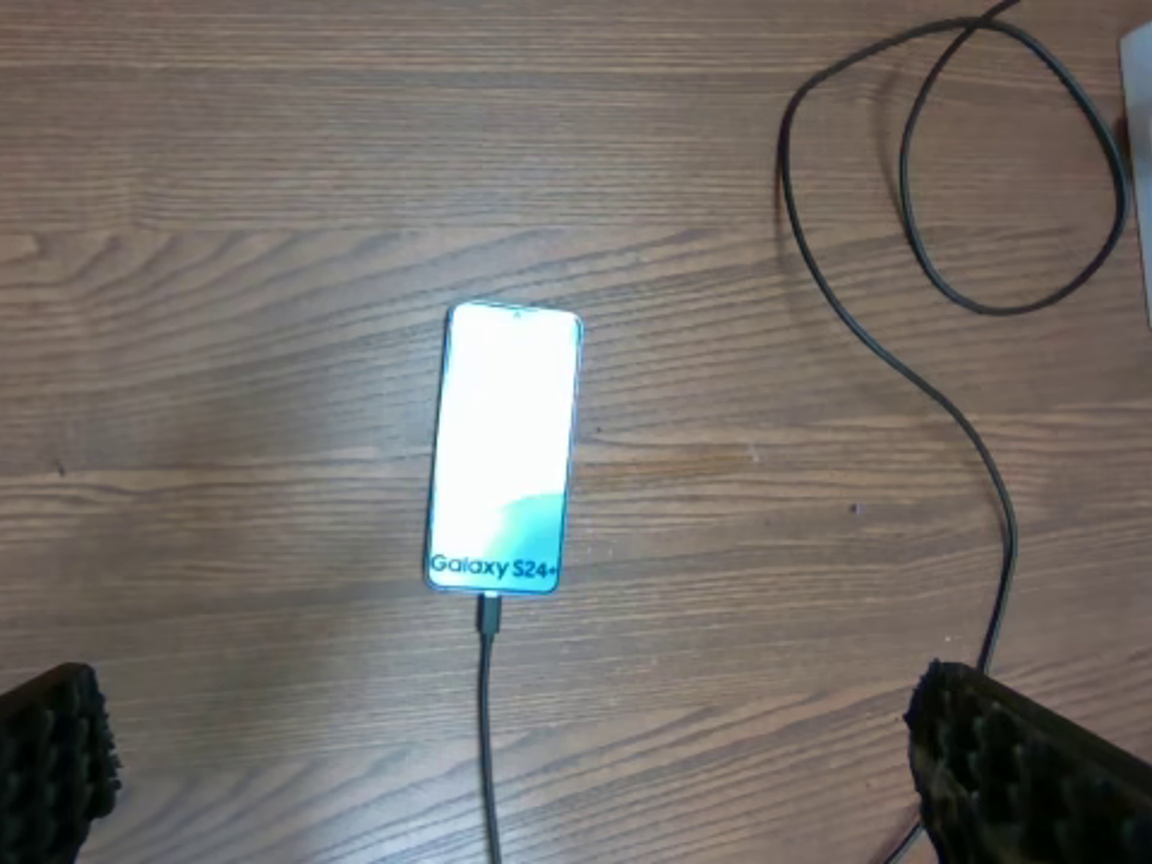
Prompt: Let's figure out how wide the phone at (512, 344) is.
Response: 7.5 centimetres

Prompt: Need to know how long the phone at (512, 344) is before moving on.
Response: 15.6 centimetres

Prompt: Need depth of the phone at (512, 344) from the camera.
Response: 43.5 centimetres

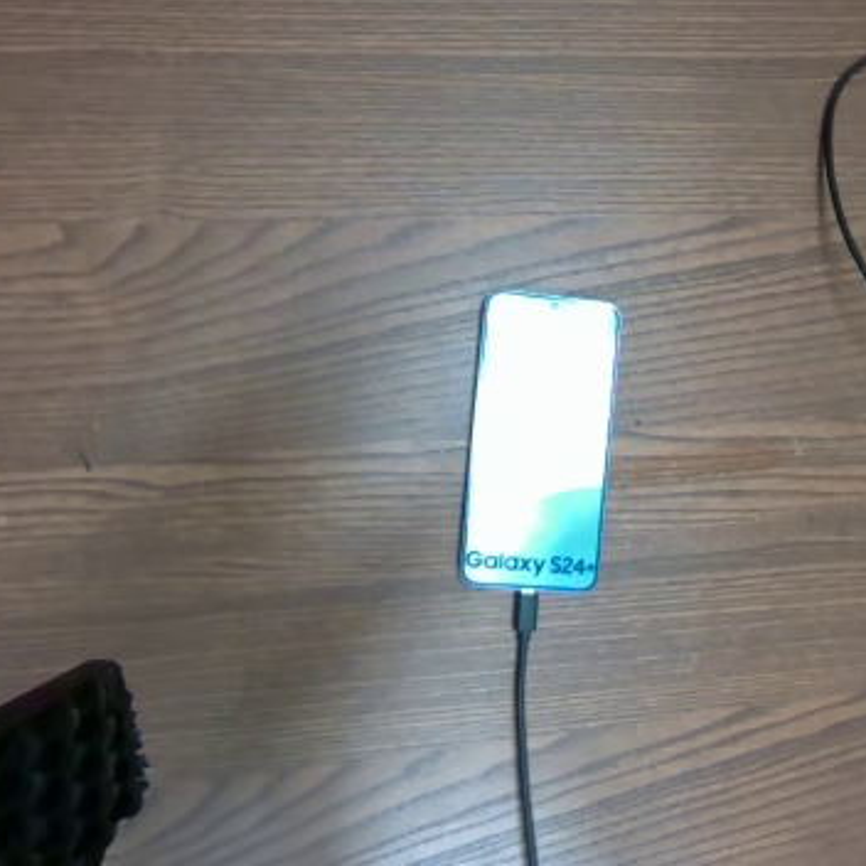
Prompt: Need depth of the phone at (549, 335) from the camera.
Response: 43.6 centimetres

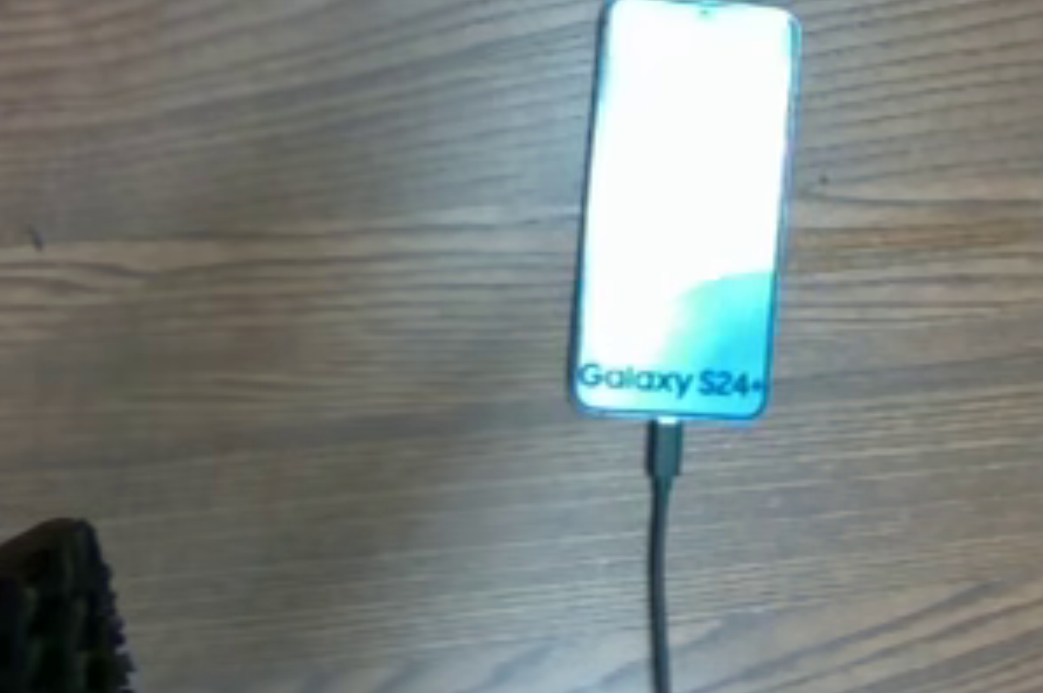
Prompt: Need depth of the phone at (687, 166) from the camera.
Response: 43.4 centimetres

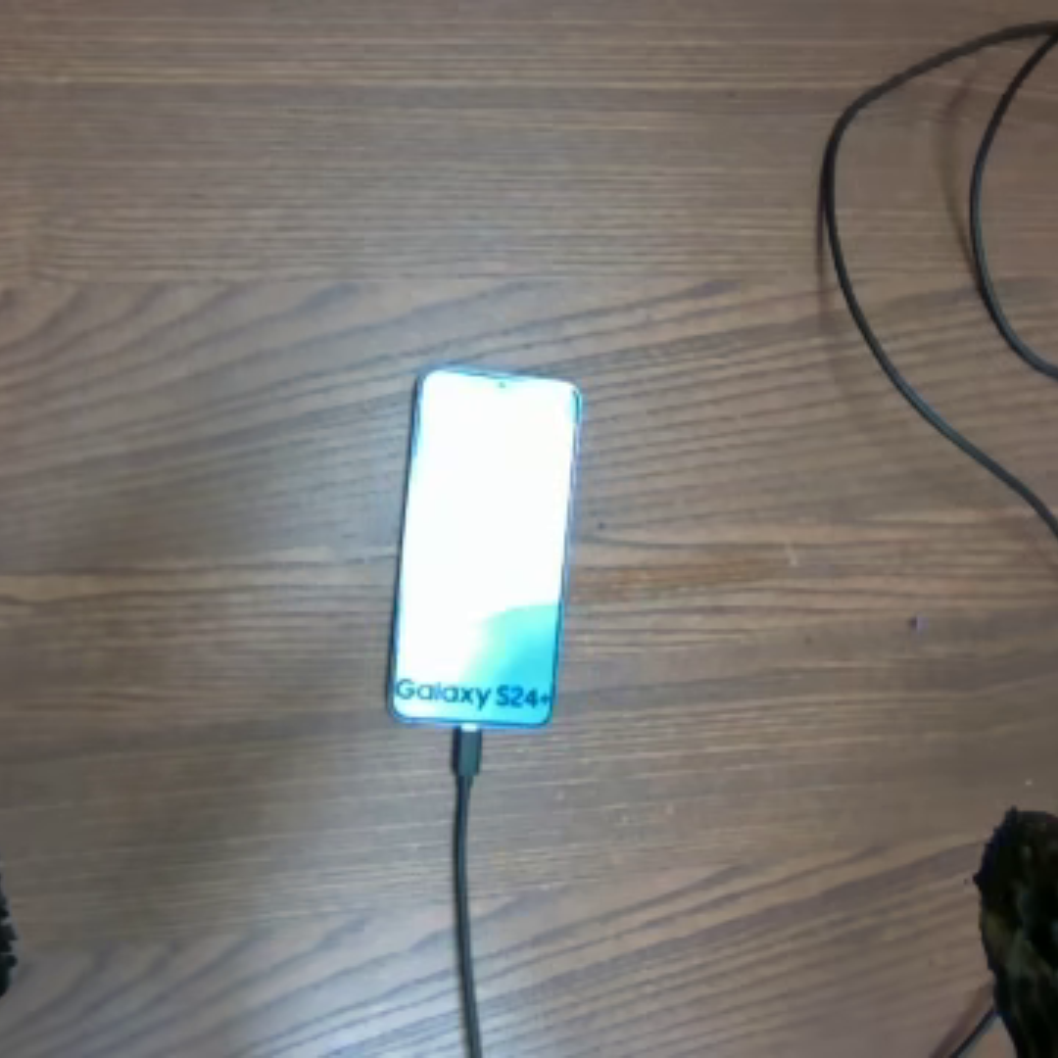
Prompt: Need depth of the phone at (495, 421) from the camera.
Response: 43.5 centimetres

